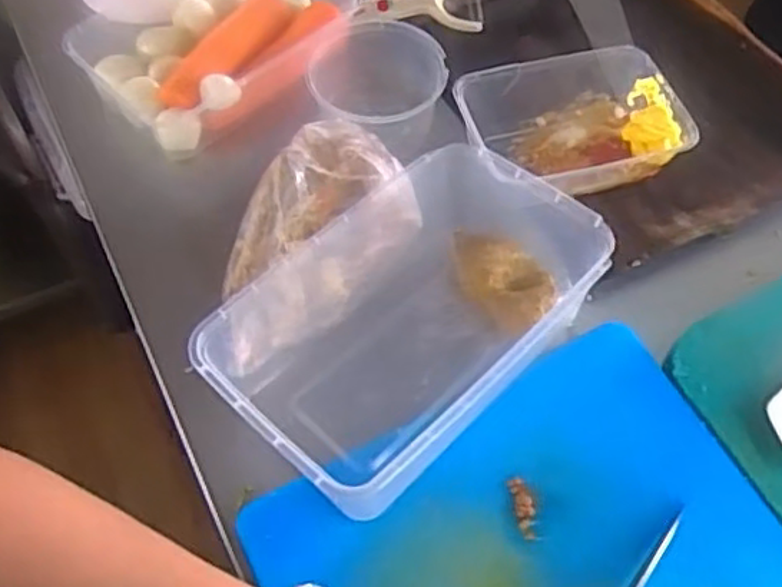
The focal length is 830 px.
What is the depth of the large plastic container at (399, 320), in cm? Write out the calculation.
Edges: (270, 446), (541, 178)
Actual size ≈ 26.0 cm
Size in pixels = √((541 − 270)² + (446 − 178)²) = 381 px
Distance from the camera = focal length × actual size ÷ size in pixels = 830 × 26.0 ÷ 381 = 56.6 cm
